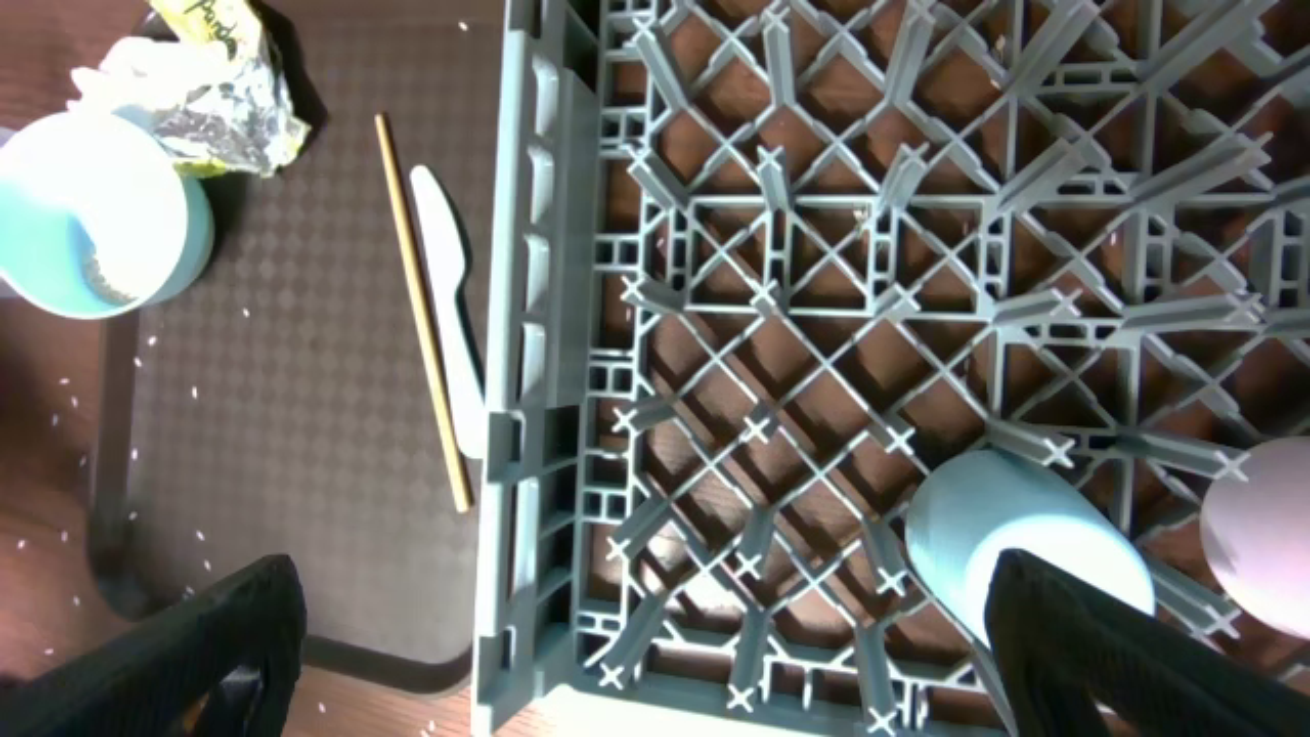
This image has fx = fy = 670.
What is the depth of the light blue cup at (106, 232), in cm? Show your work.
Actual size ≈ 12.0 cm
Edge pixels: (106, 115), (106, 316)
Apparent size = 316 - 115 = 201 px
Distance = focal length × actual size / apparent size = 670 × 12.0 / 201 = 40.0 cm
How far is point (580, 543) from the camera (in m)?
0.356
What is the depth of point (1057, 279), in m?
0.302
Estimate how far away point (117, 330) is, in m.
0.442
